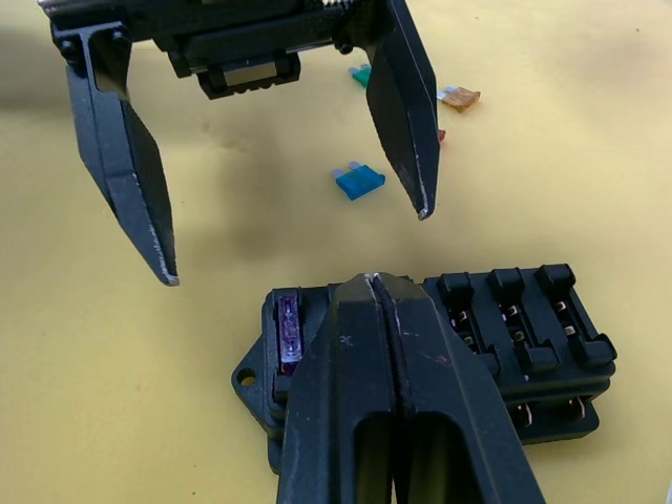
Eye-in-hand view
Work out how far pixel (118, 90) is from the camera's viewpoint.
A: 4.6 in
B: 3.2 in
A
How distant is pixel (101, 109) from pixel (118, 90)?
A: 1.9 in
B: 0.4 in
C: 0.9 in
B
Distance, pixel (459, 130) to pixel (419, 77)?
A: 5.6 in
B: 3.9 in
B
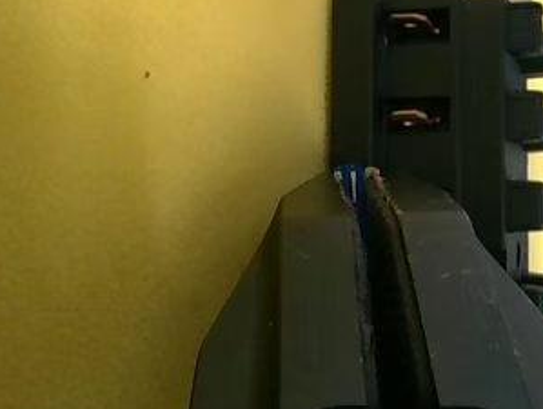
Work out how far pixel (108, 324) is from the camera's viewpoint.
A: 0.9 in
B: 2.9 in
C: 1.7 in
B
How distant is pixel (64, 304) from pixel (100, 75)?
A: 0.9 in
B: 0.1 in
C: 0.5 in
D: 0.3 in
A
Distance, pixel (438, 0) to pixel (108, 324)?
A: 6.3 in
B: 3.0 in
C: 9.2 in
D: 4.4 in
B
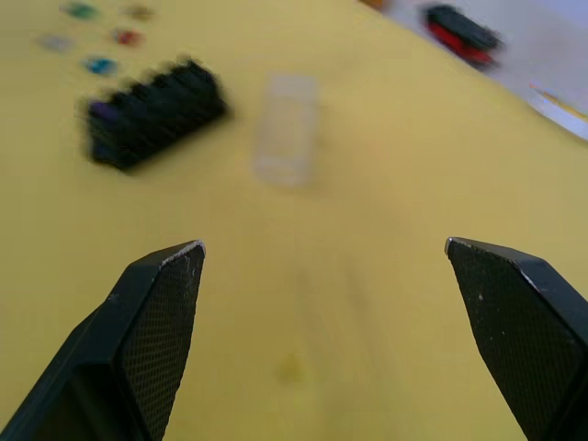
Work out how far pixel (532, 291) is from the camera's viewpoint.
A: 2.6 in
B: 1.1 in
C: 1.7 in
A
How distant is pixel (130, 96) from pixel (130, 148)?
A: 0.8 in
B: 1.5 in
C: 0.4 in
B
Distance, pixel (532, 291) to pixel (288, 374)?
A: 10.3 in
B: 5.1 in
B
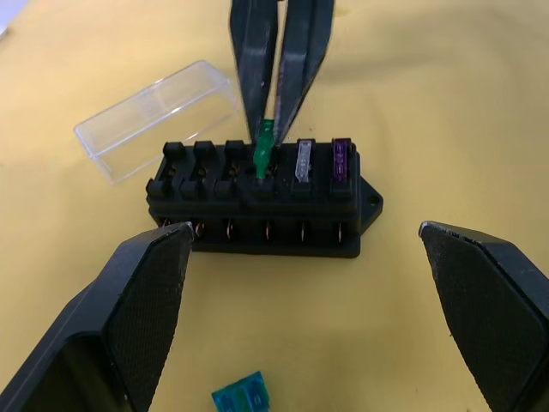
Work out how far pixel (425, 224) is from the camera's viewpoint.
A: 4.0 in
B: 2.4 in
A
How distant is pixel (307, 145) from pixel (368, 392)?
A: 6.1 in
B: 3.9 in
B
Distance, pixel (225, 168) to pixel (337, 271)?
A: 2.7 in
B: 21.9 in
C: 5.5 in
D: 11.0 in
A
